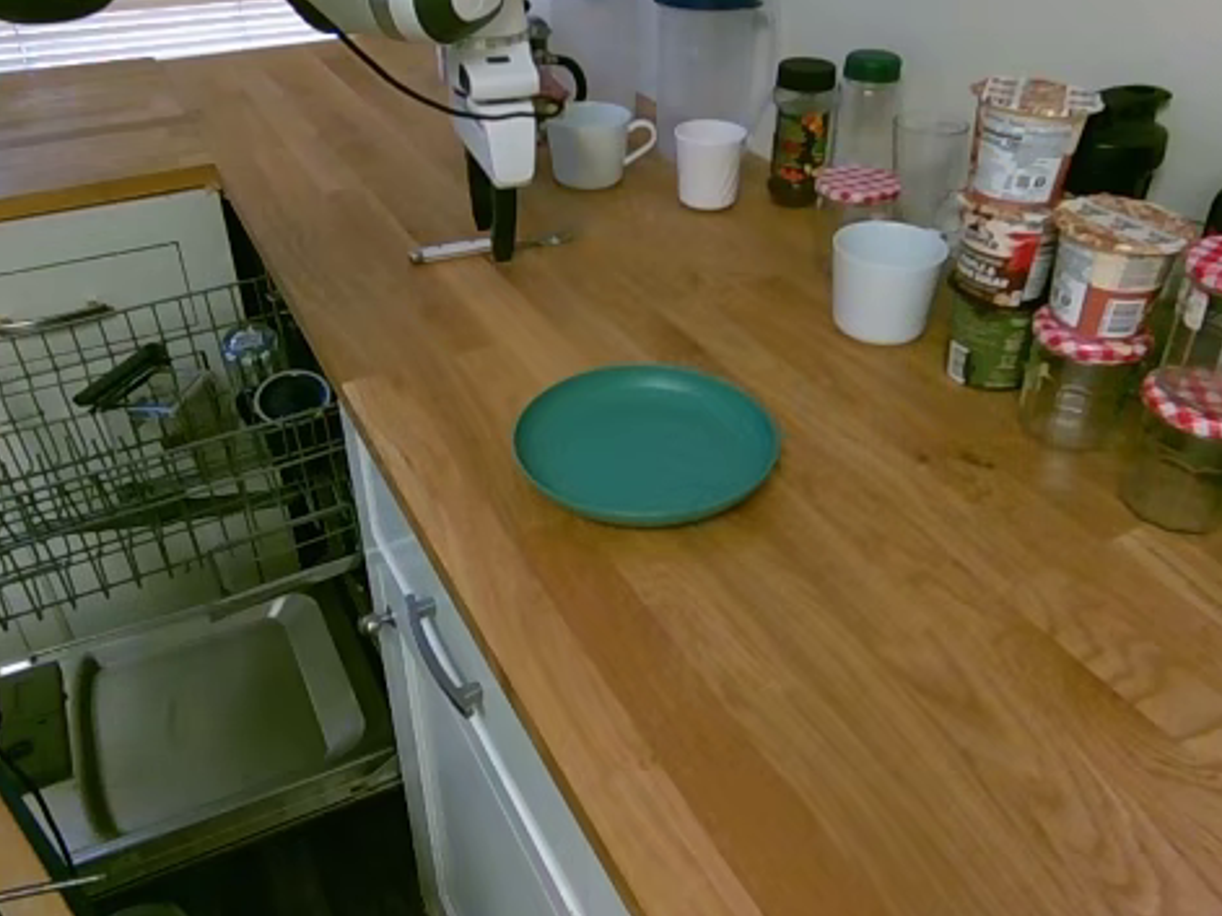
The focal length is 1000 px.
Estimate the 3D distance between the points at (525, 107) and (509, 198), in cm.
10.1
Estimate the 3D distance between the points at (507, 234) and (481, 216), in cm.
9.3
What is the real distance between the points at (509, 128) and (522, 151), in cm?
2.4
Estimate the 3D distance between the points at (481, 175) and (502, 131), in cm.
16.3
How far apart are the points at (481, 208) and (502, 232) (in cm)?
9.3
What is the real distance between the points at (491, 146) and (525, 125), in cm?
3.6
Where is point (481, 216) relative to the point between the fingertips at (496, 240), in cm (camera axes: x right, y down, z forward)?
-2.0, -2.9, 2.4
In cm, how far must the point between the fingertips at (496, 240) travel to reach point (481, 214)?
4.4
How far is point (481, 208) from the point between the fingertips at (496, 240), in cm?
4.6
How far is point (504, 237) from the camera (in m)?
1.01
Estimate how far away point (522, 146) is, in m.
0.91
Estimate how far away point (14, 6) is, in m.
0.48
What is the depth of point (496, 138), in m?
0.90
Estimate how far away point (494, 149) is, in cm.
90.7
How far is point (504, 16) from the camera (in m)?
0.91
